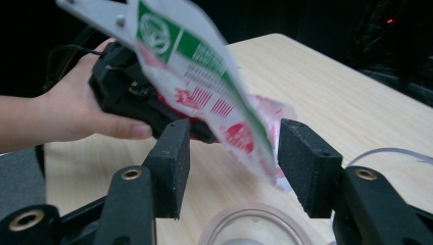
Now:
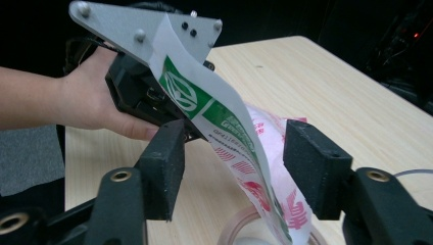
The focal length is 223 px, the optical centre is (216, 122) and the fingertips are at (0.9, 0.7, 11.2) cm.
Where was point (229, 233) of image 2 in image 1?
[210, 232]
